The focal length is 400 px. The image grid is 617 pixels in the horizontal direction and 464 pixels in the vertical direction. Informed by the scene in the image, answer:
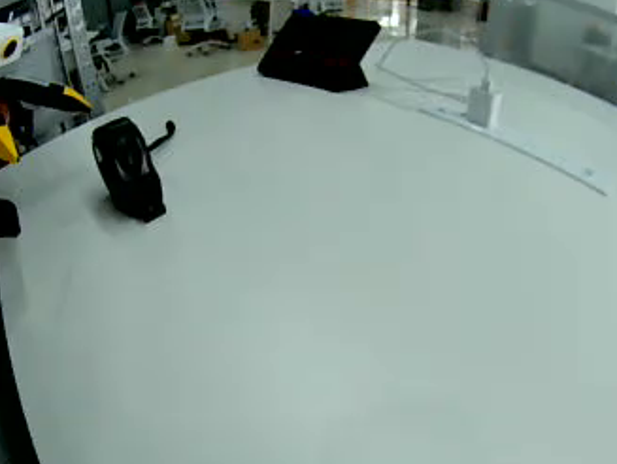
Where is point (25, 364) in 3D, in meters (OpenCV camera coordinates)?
(-0.205, 0.087, 0.223)

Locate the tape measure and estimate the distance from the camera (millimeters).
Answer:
[131, 166], 348 millimeters

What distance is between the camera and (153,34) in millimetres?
4574

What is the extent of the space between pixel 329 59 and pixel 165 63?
3646 millimetres

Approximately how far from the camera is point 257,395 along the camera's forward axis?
0.674ft

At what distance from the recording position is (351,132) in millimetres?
466

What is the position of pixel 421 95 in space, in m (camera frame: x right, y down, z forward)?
(0.175, -0.219, 0.588)

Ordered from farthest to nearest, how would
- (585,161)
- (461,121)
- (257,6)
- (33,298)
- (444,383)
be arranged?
1. (257,6)
2. (461,121)
3. (585,161)
4. (33,298)
5. (444,383)

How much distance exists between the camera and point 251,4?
3.85m

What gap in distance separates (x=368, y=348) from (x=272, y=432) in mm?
77

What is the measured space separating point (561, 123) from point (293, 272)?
0.52 meters

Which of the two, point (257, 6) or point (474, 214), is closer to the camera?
point (474, 214)

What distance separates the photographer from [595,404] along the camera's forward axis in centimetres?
18.0

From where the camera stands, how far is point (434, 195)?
0.35 m

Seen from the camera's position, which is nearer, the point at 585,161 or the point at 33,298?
the point at 33,298

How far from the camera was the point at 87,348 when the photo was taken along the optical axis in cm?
23.4

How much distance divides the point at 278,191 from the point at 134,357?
19.7 centimetres

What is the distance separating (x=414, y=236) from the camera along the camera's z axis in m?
0.31
